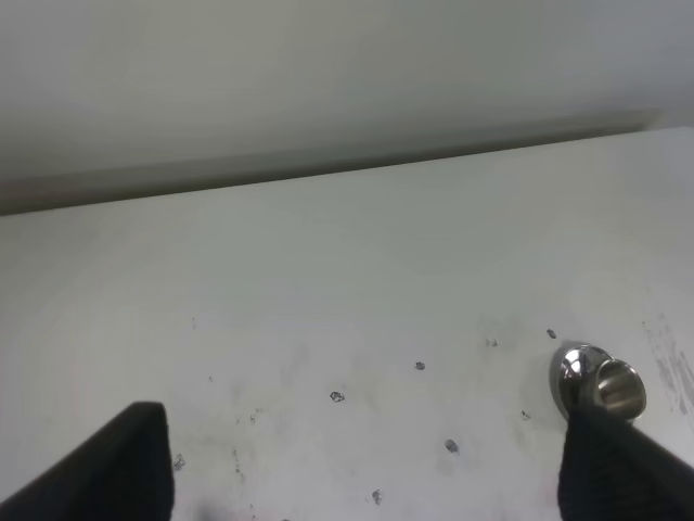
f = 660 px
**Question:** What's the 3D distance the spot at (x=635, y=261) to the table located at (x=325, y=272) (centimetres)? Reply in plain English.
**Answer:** Straight-line distance, the spot at (x=635, y=261) to the table located at (x=325, y=272): 37.2 cm.

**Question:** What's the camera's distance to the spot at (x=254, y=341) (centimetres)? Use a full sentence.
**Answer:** Looking through the camera, the spot at (x=254, y=341) is about 52.7 cm away.

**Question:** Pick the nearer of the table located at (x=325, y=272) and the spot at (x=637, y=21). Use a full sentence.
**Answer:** In the depth comparison of the table located at (x=325, y=272) and the spot at (x=637, y=21), the closer one is the table located at (x=325, y=272).

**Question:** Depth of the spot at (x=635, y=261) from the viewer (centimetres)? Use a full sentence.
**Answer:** The photo places the spot at (x=635, y=261) at a depth of 73.4 cm.

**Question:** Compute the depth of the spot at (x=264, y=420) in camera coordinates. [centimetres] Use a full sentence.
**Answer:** The distance between the lens and the spot at (x=264, y=420) is 50.3 cm.

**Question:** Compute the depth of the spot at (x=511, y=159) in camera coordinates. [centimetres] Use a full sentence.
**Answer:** The distance between the camera and the spot at (x=511, y=159) comes out to 73.3 cm.

